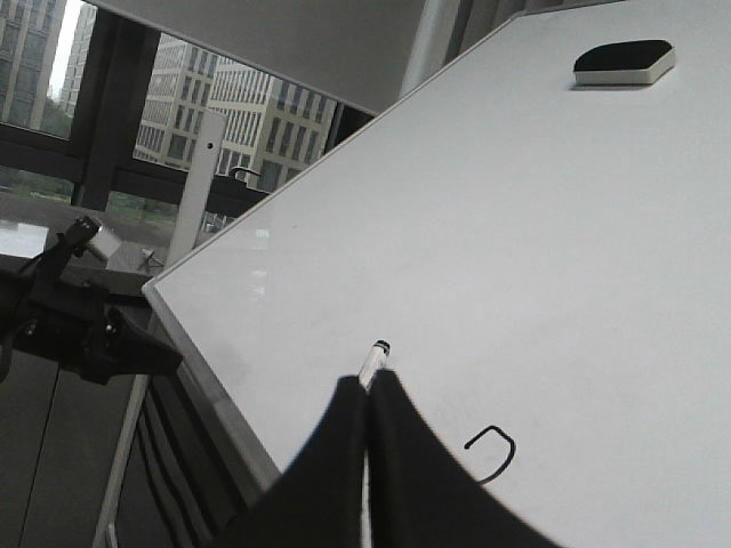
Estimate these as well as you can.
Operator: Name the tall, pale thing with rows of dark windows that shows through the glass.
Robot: a building
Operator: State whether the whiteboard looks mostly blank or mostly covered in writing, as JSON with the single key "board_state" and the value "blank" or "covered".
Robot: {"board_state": "blank"}
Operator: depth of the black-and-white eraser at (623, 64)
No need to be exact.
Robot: 666 mm
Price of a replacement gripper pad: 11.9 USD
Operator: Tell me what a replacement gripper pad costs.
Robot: A replacement gripper pad costs 11.9 USD.
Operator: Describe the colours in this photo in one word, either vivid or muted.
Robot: Muted
